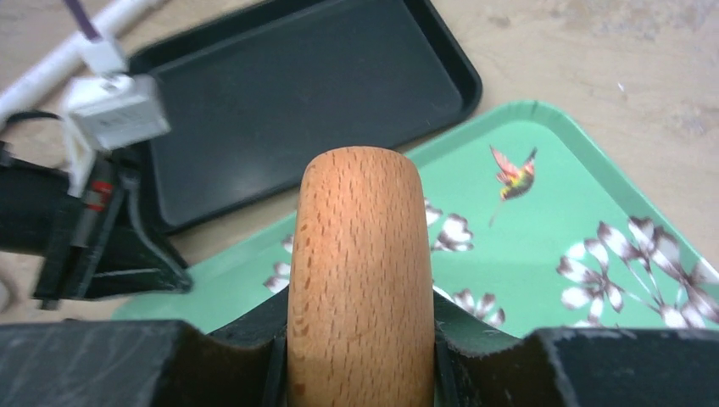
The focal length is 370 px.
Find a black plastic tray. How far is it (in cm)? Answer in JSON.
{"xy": [300, 78], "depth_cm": 39.1}
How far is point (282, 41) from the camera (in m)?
0.41
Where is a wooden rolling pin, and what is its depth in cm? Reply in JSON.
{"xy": [360, 313], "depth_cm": 7.5}
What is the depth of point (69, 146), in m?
0.20
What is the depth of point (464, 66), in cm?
34.3
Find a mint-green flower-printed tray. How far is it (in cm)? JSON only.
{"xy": [560, 252], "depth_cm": 28.7}
